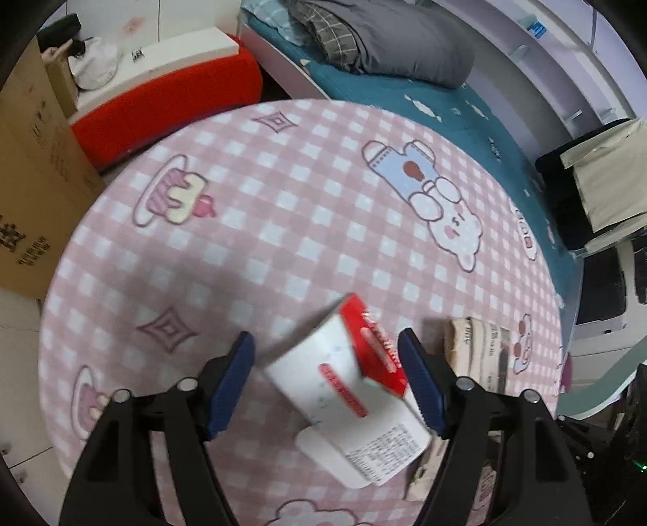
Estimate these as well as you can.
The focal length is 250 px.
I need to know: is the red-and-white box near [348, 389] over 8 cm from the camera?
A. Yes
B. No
A
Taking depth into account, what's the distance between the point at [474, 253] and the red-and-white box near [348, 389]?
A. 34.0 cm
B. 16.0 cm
B
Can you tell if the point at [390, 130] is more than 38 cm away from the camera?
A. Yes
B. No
B
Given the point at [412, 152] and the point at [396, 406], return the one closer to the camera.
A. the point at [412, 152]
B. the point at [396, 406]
B
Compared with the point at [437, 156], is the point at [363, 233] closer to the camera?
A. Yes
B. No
A
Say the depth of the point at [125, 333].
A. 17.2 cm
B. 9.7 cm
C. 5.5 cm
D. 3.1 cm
B
